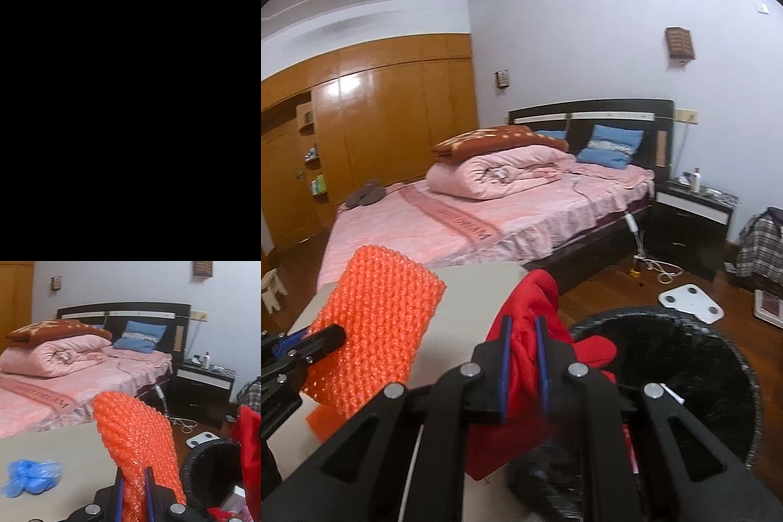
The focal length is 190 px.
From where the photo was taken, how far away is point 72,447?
0.421 metres

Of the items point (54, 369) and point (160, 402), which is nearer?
point (54, 369)

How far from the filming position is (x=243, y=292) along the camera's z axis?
1.408 m

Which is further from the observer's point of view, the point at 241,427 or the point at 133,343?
the point at 133,343

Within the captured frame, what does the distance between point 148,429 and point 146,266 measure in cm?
220.1

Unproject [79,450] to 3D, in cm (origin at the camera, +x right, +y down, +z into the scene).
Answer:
(-11.8, 13.3, 41.5)

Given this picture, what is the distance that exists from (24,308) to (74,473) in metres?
3.513

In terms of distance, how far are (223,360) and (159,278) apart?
3.562 ft

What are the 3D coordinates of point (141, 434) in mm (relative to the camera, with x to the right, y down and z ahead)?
(9, 35, 152)

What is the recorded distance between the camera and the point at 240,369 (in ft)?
5.323

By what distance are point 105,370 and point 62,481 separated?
1033mm

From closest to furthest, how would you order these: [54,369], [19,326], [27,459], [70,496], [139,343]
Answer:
[70,496] → [27,459] → [54,369] → [139,343] → [19,326]

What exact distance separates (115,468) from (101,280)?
2.402m

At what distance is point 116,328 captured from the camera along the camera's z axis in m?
2.123

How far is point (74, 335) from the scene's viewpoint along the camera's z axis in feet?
3.988

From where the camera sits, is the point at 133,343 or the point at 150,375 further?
the point at 133,343

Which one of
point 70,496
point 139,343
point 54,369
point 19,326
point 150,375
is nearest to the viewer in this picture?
point 70,496

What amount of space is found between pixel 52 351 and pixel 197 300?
142.7 centimetres

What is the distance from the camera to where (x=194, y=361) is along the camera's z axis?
5.477ft

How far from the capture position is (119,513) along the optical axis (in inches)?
2.86

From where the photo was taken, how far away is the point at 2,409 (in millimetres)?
717

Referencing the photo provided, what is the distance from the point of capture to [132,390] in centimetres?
127.8

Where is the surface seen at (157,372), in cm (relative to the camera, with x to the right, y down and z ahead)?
(22.5, -15.7, 158.3)
